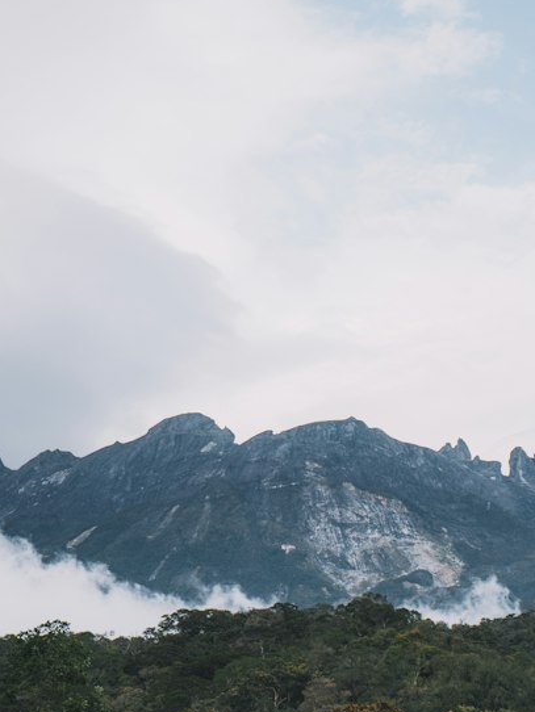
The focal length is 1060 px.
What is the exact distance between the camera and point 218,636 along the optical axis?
74.2 meters

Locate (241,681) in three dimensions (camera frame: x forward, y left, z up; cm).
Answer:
(5063, 107, -1543)

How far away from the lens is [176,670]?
2347 inches

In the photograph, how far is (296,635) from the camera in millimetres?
71045

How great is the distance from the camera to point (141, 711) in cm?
4740

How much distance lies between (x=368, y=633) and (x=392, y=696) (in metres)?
24.0

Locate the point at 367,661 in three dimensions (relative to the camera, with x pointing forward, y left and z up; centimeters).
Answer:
(5324, -515, -1547)

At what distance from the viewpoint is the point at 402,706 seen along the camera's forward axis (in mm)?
40681

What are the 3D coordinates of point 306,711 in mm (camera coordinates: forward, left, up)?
(43627, -1741, -14609)

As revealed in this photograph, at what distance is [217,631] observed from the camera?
7576 cm

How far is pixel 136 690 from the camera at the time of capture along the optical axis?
56.0 m

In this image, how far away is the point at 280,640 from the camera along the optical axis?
70285 mm

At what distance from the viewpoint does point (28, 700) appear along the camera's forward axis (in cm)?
4260
